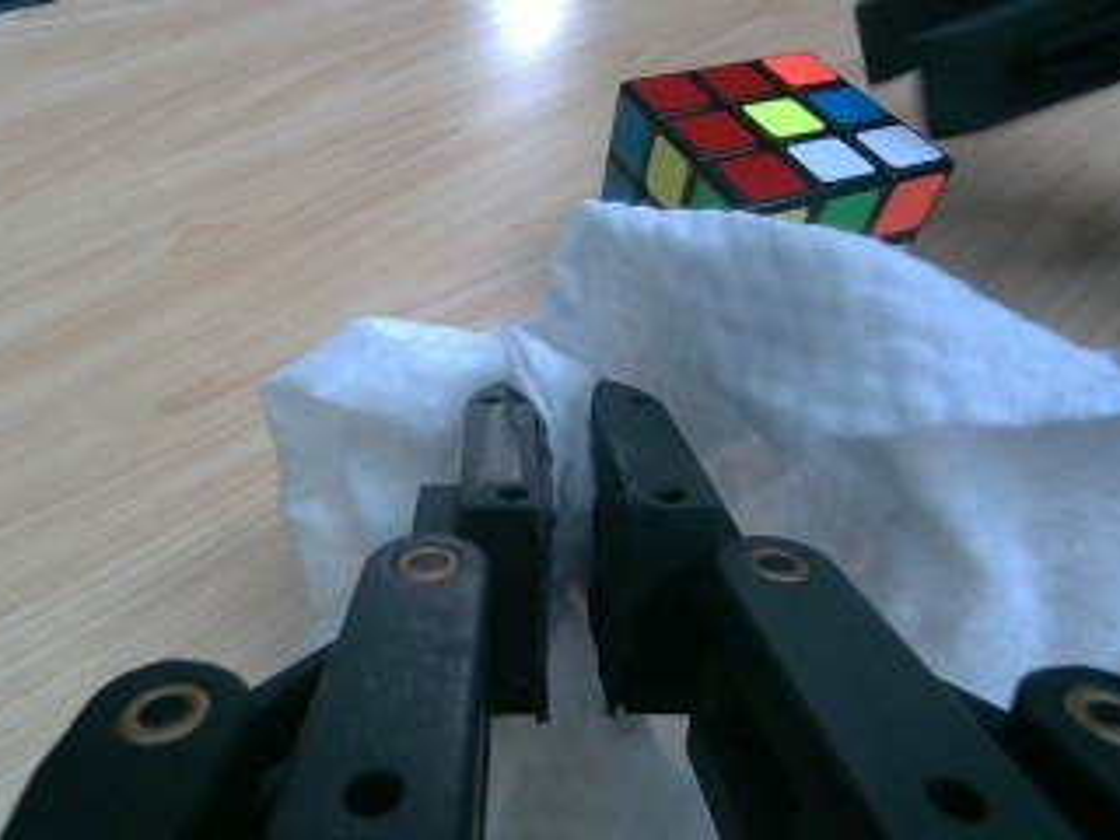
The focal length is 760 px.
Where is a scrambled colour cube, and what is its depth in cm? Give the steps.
Location: (775, 148)
Edge pixels: (613, 111), (952, 164)
Size in the image = sqrt((952 - 613)**2 + (164 - 111)**2) = 343 px
Actual size ~ 7.7 cm
Depth = focal length * actual size / size in the image = 760 * 7.7 / 343 = 17.1 cm
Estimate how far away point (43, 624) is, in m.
0.15
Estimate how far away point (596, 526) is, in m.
0.09
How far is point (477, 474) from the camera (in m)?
0.08
